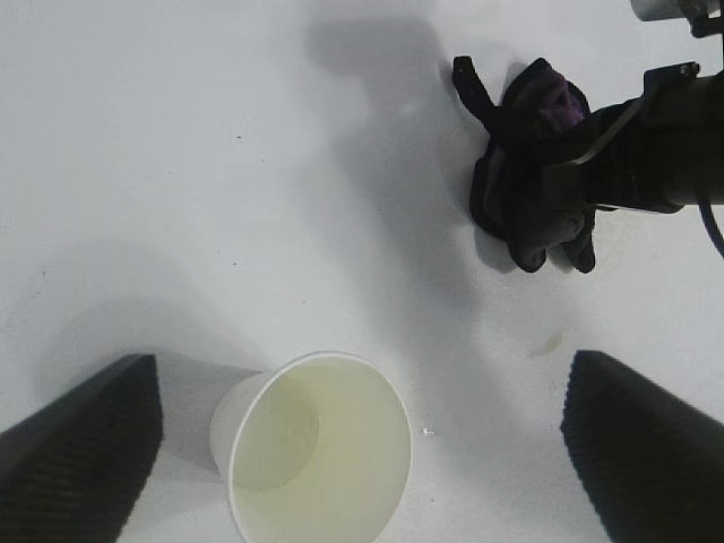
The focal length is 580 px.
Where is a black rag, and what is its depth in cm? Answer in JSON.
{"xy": [541, 106], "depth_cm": 36.6}
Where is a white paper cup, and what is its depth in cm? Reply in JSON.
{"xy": [312, 444], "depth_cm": 28.2}
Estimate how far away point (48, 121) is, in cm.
25.3
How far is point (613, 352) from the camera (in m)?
0.381
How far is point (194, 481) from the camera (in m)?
0.258
